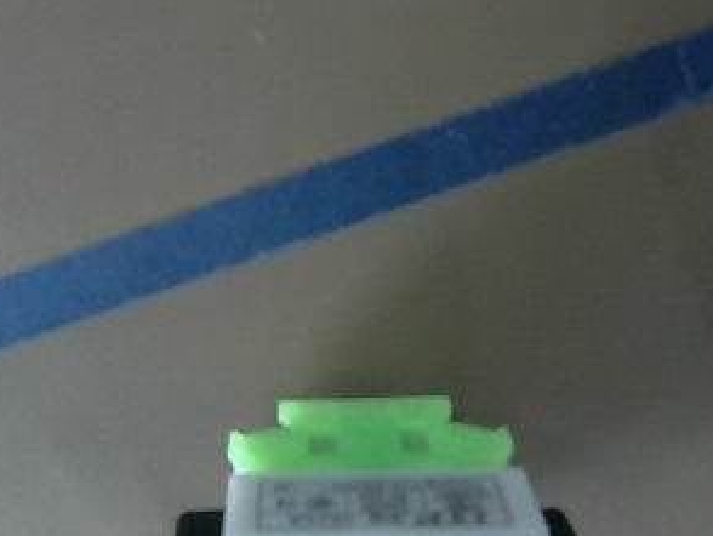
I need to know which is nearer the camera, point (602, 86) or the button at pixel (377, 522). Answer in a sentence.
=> Of the button at pixel (377, 522) and point (602, 86), the one nearer the lens is the button at pixel (377, 522).
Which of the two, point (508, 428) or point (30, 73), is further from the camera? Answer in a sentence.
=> Between point (508, 428) and point (30, 73), the greater distance from the camera belongs to point (508, 428).
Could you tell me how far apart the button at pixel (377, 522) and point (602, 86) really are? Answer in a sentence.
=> As the crow flies, the button at pixel (377, 522) to point (602, 86) is 6.5 centimeters.
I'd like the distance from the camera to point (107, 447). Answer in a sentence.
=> By my estimate, point (107, 447) is 16.5 centimeters from the camera.
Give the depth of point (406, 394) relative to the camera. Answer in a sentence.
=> Along the camera's viewing axis, point (406, 394) is 16.6 centimeters out.
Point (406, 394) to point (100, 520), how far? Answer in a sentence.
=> Point (406, 394) and point (100, 520) sit about 4.9 centimeters from each other.
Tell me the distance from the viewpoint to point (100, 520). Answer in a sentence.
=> The depth of point (100, 520) is 16.9 centimeters.
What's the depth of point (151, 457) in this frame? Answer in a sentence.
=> Point (151, 457) has a depth from the camera of 16.6 centimeters.
